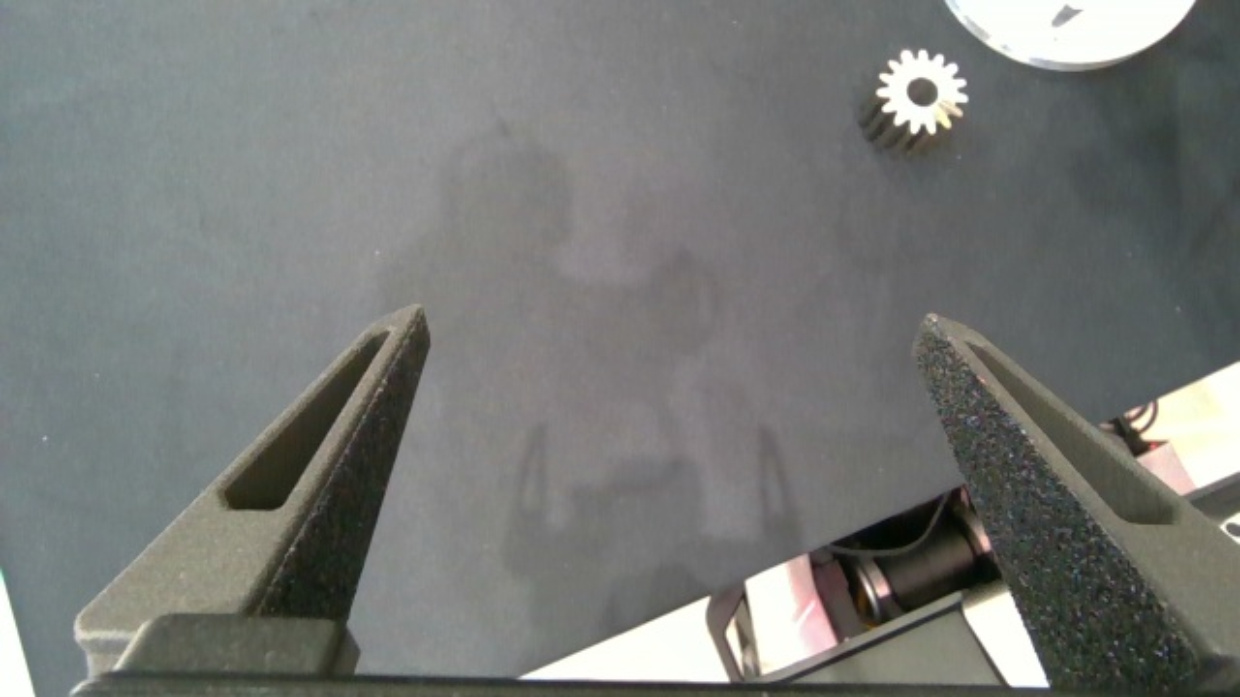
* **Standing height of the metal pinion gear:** 2.7 cm
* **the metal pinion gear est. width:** 3.5 cm
